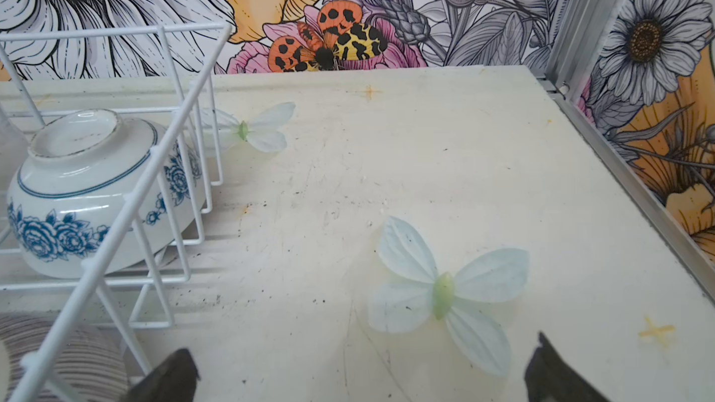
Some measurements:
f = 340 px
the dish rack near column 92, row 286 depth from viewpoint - 10.9 centimetres
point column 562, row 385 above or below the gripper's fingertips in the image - below
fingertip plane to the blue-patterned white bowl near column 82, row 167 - 10.7 centimetres
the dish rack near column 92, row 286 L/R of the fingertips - left
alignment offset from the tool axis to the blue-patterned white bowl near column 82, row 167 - left: 15.0 centimetres / up: 0.9 centimetres
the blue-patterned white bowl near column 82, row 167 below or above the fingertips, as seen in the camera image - above
